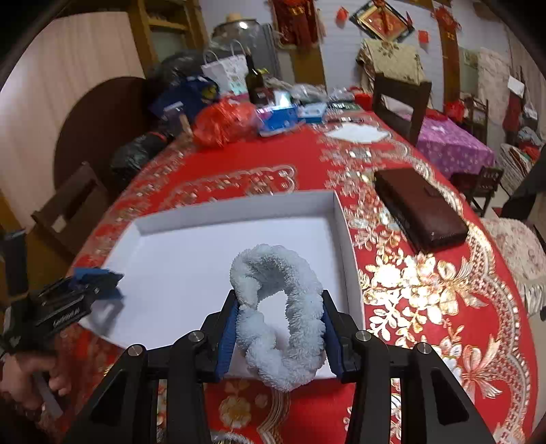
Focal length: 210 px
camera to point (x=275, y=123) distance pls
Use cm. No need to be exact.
approx. 53 centimetres
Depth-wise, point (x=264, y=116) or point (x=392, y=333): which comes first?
point (x=392, y=333)
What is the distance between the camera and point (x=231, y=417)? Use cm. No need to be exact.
approx. 13 centimetres
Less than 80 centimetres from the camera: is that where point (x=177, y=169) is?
yes
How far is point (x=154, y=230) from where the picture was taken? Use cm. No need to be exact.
approx. 32 centimetres
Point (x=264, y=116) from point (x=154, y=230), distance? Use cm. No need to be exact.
approx. 42 centimetres
